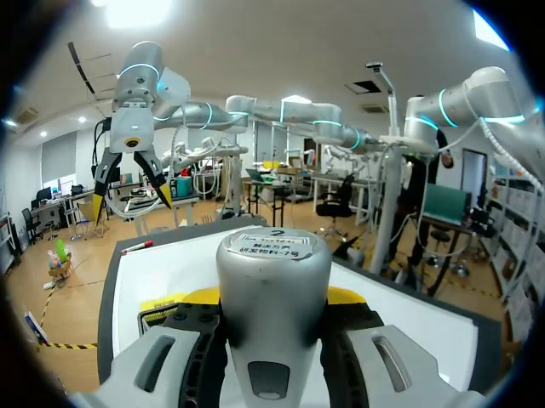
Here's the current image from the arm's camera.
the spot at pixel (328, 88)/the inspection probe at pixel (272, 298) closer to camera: inspection probe at pixel (272, 298)
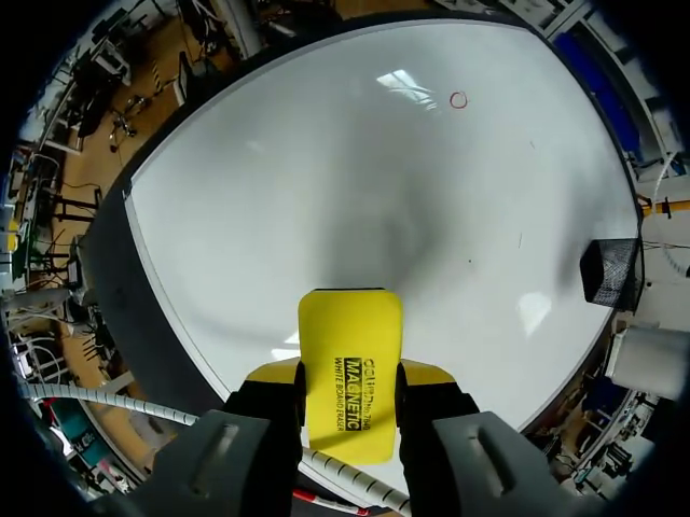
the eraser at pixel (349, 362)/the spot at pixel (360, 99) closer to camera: eraser at pixel (349, 362)
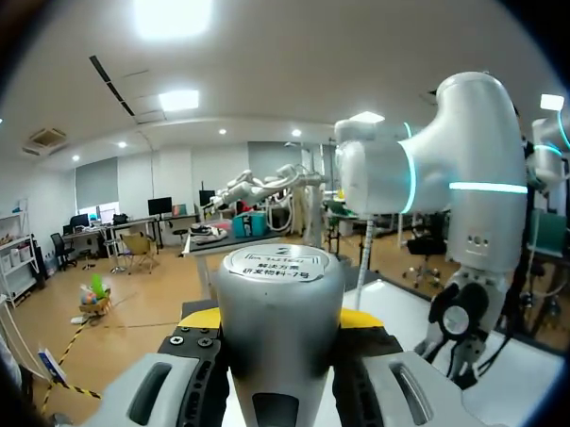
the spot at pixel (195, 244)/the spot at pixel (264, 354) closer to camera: spot at pixel (264, 354)
